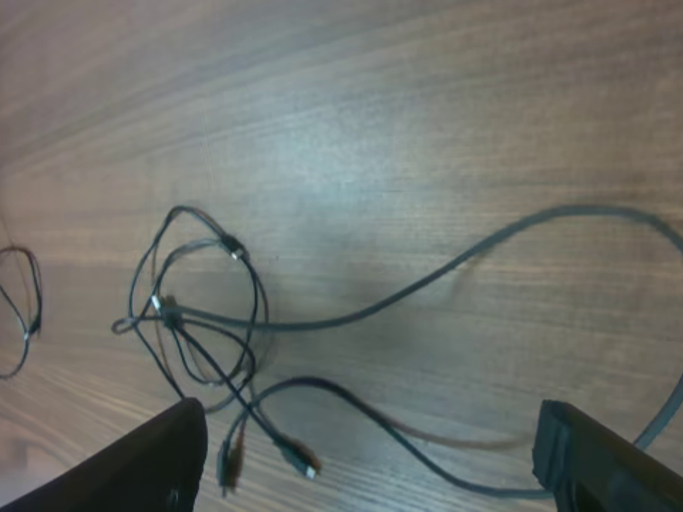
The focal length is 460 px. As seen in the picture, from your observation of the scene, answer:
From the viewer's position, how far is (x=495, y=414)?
0.248m

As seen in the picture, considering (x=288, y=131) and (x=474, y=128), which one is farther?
(x=288, y=131)

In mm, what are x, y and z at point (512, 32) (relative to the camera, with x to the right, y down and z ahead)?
(90, -117, 233)

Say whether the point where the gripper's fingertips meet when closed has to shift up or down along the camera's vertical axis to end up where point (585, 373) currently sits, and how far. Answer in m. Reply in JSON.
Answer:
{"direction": "down", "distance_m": 0.024}

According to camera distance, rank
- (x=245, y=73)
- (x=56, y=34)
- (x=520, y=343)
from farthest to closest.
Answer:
1. (x=56, y=34)
2. (x=245, y=73)
3. (x=520, y=343)

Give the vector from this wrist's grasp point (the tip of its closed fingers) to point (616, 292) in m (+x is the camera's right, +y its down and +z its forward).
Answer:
(0.124, -0.017, 0.115)

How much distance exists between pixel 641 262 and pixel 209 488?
14.62 inches

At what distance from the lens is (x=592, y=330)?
0.217 meters

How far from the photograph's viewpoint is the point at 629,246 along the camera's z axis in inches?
8.10

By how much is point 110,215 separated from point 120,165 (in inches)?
2.00

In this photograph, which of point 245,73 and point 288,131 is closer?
point 288,131

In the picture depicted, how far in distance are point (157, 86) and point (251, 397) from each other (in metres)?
0.278

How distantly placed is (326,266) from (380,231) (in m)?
0.049

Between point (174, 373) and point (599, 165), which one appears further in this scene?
point (174, 373)

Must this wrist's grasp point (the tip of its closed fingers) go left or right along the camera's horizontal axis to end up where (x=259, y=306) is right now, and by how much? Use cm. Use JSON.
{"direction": "left", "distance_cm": 6.8}

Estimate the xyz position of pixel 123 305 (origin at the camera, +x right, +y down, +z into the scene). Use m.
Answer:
(-0.209, 0.047, 0.462)

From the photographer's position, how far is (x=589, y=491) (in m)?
0.074

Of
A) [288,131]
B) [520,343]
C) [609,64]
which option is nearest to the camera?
[609,64]

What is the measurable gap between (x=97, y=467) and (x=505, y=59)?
247mm

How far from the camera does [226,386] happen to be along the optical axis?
1.239ft

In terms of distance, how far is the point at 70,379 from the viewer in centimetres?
53.4

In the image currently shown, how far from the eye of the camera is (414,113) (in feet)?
0.883

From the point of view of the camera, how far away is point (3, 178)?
61.3 centimetres

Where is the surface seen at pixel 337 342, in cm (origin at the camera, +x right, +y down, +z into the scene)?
(-0.2, 5.7, 31.0)

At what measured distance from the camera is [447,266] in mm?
261

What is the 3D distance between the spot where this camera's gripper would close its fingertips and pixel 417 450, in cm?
20.6

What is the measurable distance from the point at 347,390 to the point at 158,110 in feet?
0.957
